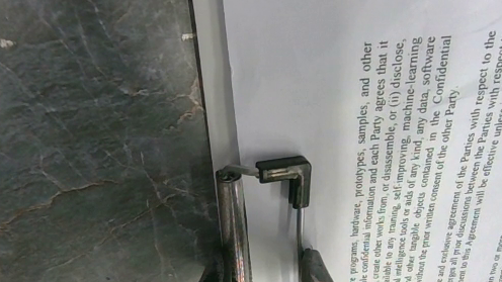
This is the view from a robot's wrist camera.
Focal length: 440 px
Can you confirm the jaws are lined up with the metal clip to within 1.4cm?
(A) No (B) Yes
(A)
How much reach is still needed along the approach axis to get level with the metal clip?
1.0cm
